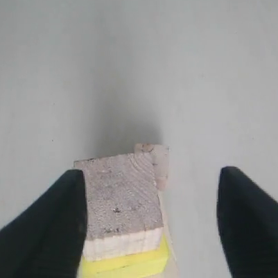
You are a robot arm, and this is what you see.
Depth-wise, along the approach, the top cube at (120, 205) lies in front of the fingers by 6.4 cm.
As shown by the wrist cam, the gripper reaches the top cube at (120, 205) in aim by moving down.
